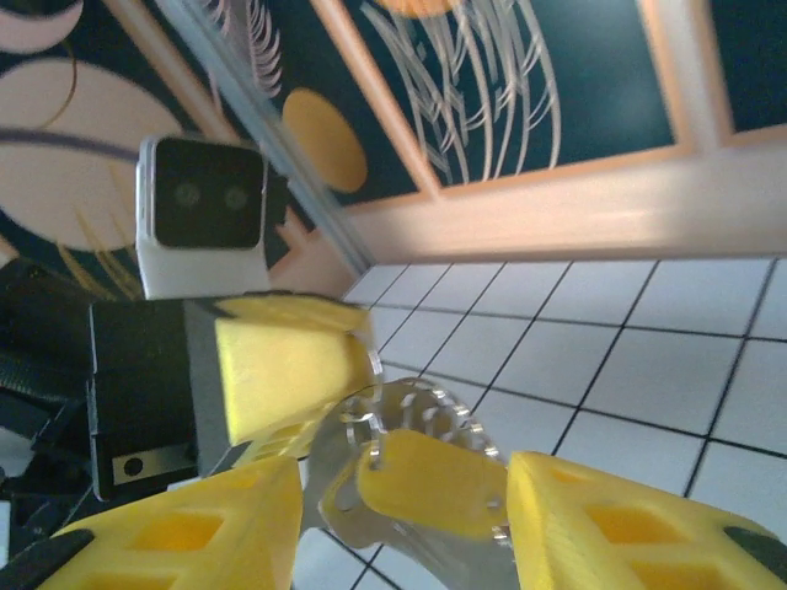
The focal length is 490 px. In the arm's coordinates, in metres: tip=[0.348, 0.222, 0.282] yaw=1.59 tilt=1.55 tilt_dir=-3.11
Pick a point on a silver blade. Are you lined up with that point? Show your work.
Silver blade: at (335, 519)
Spot straight below the gripper: (463, 553)
Gap right in the image ≈ -0.024 m
Gap up in the image ≈ 0.008 m
Image right, in the arm's axes = (cos(yaw), sin(yaw)) = (cos(1.59), sin(1.59)) = (-0.019, 1.000)
Image up, in the arm's axes = (-sin(yaw), cos(yaw)) = (-1.000, -0.019)
Move = gap right × image right + gap up × image up = -0.024 × (-0.019, 1.000) + 0.008 × (-1.000, -0.019) = (-0.008, -0.024) m
Target = tip + move = (0.348, 0.222) + (-0.008, -0.024) = (0.340, 0.198) m
Distance to move = √((-0.008)² + (-0.024)²) = 0.025 m
Lined up (within 0.02 m)? 0.025 ≥ 0.02, so no
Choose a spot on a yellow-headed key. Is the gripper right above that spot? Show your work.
Yellow-headed key: at (434, 482)
Spot straight below the gripper: (463, 553)
Gap right in the image ≈ 0.000 m
Gap up in the image ≈ 0.011 m
Image right, in the arm's axes = (cos(yaw), sin(yaw)) = (cos(1.59), sin(1.59)) = (-0.019, 1.000)
Image up, in the arm's axes = (-sin(yaw), cos(yaw)) = (-1.000, -0.019)
Move = gap right × image right + gap up × image up = 0.000 × (-0.019, 1.000) + 0.011 × (-1.000, -0.019) = (-0.011, 0.000) m
Target = tip + move = (0.348, 0.222) + (-0.011, 0.000) = (0.337, 0.222) m
Distance to move = √((-0.011)² + 0.000²) = 0.011 m
Lined up (within 0.02 m)? 0.011 < 0.02, so yes
